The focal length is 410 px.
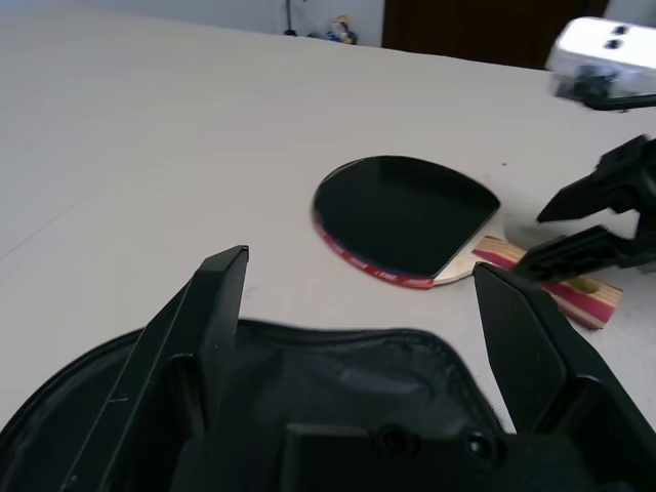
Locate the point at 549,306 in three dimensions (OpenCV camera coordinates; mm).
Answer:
(53, 14, 96)

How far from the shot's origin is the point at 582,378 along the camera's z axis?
0.253ft

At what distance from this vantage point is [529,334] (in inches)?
3.70

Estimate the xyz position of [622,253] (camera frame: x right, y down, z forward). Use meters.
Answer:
(0.170, 0.003, 0.232)

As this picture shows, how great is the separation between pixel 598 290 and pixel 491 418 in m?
0.12

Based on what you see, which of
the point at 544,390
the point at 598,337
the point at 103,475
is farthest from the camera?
the point at 598,337

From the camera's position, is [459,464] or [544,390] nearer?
[459,464]

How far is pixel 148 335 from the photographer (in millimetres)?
82

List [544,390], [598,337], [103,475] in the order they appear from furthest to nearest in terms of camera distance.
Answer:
[598,337], [544,390], [103,475]

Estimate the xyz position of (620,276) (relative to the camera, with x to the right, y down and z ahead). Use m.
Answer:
(0.220, 0.021, 0.302)

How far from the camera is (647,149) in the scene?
23.4 cm

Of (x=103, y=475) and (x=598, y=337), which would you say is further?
(x=598, y=337)

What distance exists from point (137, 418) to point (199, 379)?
0.054ft

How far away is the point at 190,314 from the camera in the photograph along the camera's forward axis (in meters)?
0.09

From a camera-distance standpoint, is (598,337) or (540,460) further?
(598,337)

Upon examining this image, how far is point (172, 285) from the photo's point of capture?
29.5 cm

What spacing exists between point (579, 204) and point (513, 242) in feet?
0.18

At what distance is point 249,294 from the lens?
11.43 inches

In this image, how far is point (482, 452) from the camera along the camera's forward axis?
60mm

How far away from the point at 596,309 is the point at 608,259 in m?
0.04

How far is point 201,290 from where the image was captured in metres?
0.10

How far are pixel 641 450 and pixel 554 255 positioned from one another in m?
0.22
